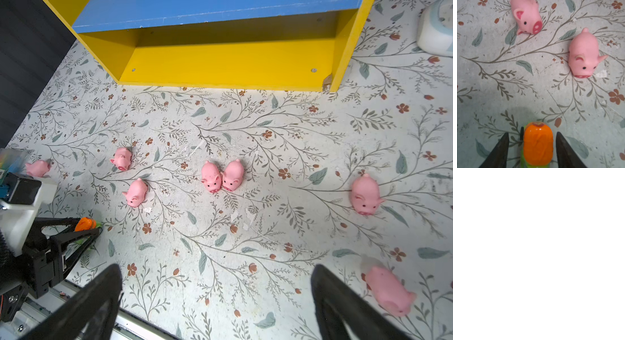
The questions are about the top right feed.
- Quick one: lateral offset from the jaws to the orange-and-green toy vehicle located at (x=537, y=145) (centimeters)?
- 0.5 centimeters to the right
